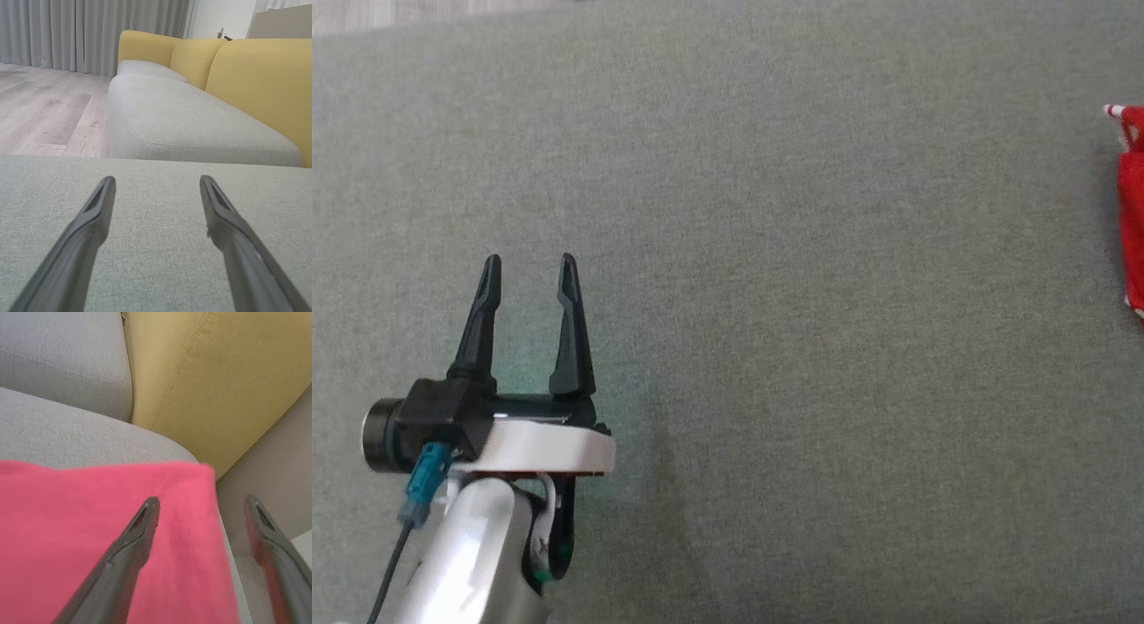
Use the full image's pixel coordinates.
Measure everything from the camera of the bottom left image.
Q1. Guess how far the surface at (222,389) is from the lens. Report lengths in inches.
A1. Depth: 16 in.

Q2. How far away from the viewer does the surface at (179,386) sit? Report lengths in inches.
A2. The depth is 16 in.

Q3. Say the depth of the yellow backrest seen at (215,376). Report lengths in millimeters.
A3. The depth is 388 mm.

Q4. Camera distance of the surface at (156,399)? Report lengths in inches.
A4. The camera is 18 in from the surface at (156,399).

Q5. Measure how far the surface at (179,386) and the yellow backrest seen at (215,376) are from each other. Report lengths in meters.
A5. Looks like 0.07 m.

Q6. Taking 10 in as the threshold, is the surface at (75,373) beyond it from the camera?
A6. yes

